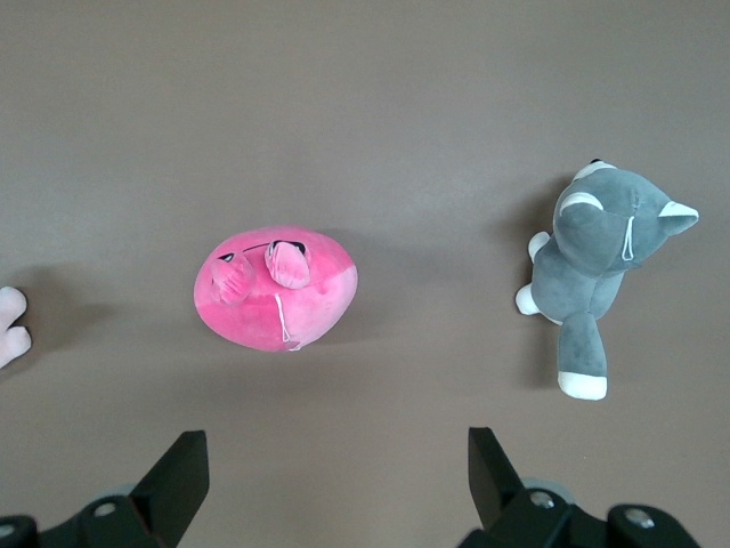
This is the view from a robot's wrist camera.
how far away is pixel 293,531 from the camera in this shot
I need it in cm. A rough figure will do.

63 cm

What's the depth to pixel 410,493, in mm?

622 mm

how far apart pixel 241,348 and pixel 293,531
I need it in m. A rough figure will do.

0.27 m

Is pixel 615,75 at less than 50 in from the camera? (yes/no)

Yes

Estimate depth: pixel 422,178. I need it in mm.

588 mm

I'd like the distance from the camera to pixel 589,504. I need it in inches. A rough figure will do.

24 in

